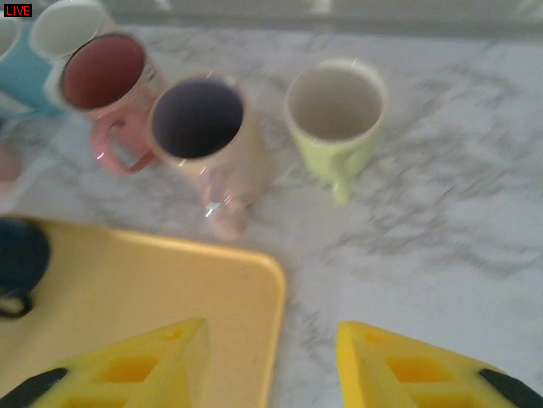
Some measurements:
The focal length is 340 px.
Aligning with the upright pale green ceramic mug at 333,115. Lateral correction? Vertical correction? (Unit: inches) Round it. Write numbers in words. right: two inches, up: one inch
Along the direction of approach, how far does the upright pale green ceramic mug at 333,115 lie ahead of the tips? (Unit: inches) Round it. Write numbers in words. ten inches
